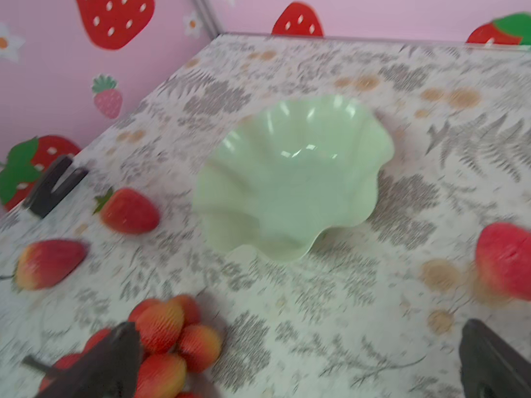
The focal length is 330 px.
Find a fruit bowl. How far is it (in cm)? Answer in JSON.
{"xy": [288, 177], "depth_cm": 42.8}
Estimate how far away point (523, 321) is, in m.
0.255
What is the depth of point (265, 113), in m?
0.448
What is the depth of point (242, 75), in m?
0.673
